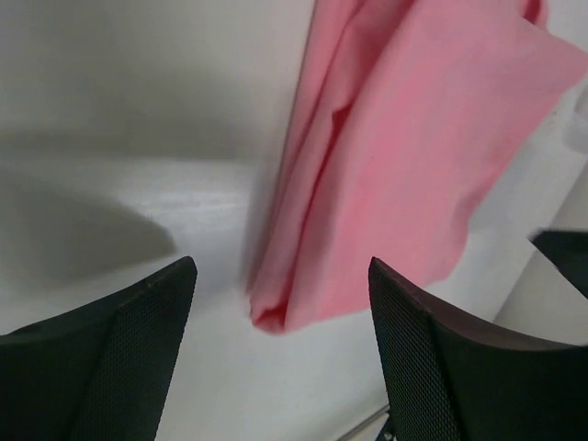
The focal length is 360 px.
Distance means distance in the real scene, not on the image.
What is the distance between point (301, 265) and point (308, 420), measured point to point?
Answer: Approximately 0.221 m.
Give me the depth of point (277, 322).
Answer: Approximately 0.201 m.
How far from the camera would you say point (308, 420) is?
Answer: Approximately 0.334 m.
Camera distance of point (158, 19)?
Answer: Approximately 0.110 m.
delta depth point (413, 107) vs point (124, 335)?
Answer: Approximately 0.092 m.
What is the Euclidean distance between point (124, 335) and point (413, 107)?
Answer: Approximately 0.163 m.
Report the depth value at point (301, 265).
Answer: Approximately 0.184 m.
